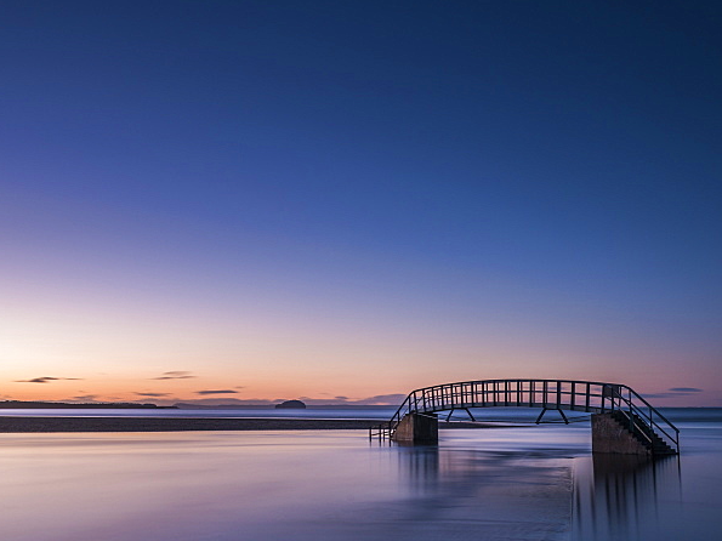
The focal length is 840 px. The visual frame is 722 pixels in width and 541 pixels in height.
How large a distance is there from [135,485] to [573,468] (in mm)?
18217

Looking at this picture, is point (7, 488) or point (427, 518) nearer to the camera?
point (427, 518)

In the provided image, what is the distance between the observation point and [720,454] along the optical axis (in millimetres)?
47684

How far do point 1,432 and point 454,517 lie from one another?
63566 millimetres

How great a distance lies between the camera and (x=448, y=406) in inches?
1835

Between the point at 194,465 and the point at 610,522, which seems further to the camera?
the point at 194,465

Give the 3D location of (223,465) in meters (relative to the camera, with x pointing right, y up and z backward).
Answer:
(-6.04, -8.59, -36.75)

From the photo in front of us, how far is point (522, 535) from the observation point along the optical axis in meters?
17.4

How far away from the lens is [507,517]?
2017 centimetres

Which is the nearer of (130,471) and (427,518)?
(427,518)

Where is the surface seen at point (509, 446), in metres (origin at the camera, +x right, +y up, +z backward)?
(9.29, -11.20, -54.15)

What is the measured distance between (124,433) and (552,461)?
1757 inches

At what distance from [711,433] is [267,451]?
49118 mm

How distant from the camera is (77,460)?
130 ft

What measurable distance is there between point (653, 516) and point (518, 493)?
16.7ft

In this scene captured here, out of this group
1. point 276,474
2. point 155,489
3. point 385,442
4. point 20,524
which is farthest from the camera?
point 385,442

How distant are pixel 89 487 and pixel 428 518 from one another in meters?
12.8

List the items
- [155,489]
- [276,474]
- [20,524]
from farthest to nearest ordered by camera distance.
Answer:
1. [276,474]
2. [155,489]
3. [20,524]

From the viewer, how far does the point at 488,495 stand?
2494cm

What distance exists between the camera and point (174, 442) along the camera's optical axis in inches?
2236

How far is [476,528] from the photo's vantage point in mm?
18364

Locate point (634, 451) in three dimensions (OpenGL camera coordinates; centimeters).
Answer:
(1283, -860, -4090)

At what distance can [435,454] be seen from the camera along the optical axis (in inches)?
1748
